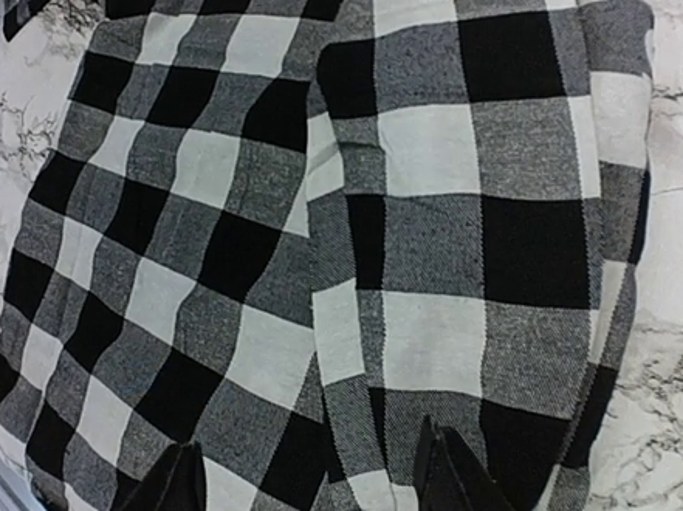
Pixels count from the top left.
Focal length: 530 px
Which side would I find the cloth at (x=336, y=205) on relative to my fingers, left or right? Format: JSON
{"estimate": "right"}
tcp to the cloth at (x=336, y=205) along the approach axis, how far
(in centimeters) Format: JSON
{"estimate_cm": 14.3}
